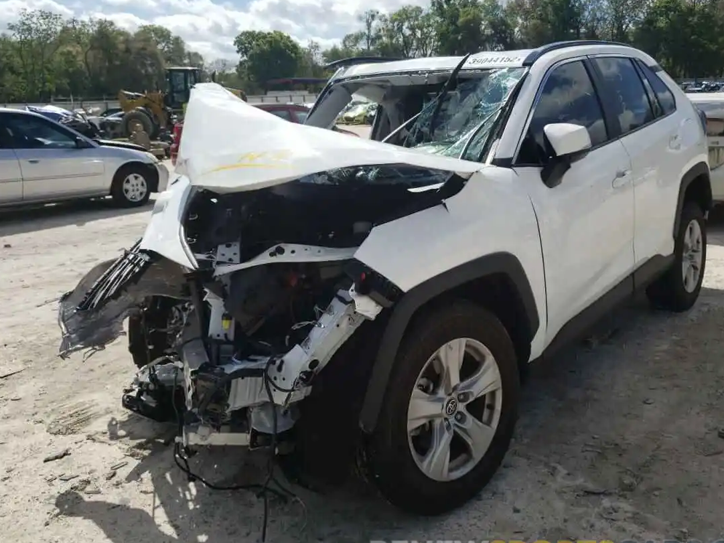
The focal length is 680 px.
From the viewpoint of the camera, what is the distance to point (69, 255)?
313 inches

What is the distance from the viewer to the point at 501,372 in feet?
9.76

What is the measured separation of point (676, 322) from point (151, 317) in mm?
3725

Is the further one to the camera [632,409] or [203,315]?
[632,409]

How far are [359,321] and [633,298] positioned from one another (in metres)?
2.39

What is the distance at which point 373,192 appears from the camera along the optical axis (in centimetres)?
319

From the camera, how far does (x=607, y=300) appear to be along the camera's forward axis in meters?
3.81

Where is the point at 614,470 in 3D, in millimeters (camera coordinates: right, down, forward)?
(1185, 933, 3143)

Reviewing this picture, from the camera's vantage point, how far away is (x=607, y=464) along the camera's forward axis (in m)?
3.20

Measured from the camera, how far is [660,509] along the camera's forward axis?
2.84m

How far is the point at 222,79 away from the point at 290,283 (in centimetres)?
7383

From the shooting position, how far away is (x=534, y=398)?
3.92 m

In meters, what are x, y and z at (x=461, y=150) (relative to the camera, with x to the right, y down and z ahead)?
(0.50, -0.60, 3.36)

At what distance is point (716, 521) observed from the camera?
2.74 metres

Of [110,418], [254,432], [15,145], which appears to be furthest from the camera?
[15,145]

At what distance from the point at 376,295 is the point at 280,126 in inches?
34.6

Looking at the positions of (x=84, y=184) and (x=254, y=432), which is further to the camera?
(x=84, y=184)

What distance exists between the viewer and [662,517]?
279cm

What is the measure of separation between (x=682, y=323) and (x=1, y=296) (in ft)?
19.3

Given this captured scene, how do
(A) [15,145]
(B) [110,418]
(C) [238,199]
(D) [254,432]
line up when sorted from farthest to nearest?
(A) [15,145]
(B) [110,418]
(C) [238,199]
(D) [254,432]

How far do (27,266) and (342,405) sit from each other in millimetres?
6143

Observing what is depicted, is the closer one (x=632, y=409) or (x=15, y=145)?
(x=632, y=409)

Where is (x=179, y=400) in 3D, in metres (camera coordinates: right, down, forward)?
(-0.91, 0.64, 3.38)
